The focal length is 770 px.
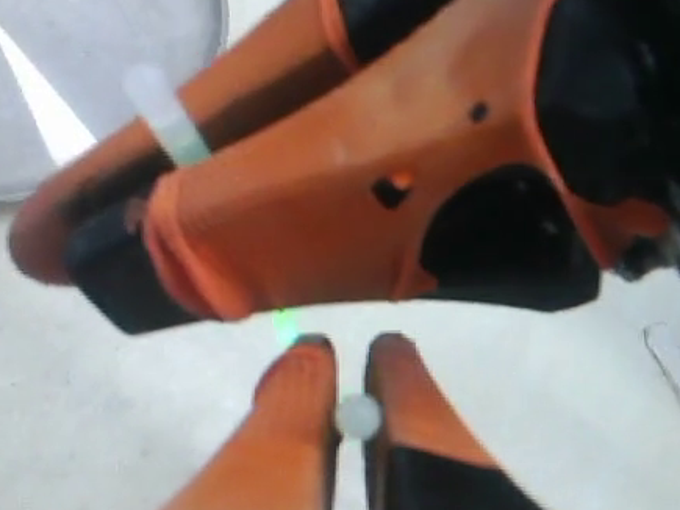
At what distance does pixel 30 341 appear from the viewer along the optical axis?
0.34 m

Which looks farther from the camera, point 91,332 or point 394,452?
point 91,332

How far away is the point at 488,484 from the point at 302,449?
0.064ft

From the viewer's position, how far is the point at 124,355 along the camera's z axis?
351 millimetres

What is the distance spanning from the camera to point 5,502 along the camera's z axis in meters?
0.32

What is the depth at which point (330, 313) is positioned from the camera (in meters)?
0.39

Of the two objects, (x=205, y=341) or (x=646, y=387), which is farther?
(x=646, y=387)

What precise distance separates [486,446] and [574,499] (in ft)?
0.16

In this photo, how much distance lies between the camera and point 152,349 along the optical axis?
0.36 meters

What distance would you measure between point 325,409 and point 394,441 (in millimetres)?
11

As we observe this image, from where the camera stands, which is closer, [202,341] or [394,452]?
[394,452]

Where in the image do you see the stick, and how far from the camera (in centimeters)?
(355,416), 9.2 centimeters

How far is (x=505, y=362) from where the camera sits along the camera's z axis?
0.40m

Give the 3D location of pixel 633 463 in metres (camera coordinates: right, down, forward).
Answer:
(0.147, 0.103, 0.397)

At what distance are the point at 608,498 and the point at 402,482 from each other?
0.34 m

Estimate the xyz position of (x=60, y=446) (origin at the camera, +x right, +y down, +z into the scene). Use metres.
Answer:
(-0.115, 0.078, 0.328)

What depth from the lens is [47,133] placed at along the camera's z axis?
383 millimetres

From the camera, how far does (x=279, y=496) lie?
0.07 m
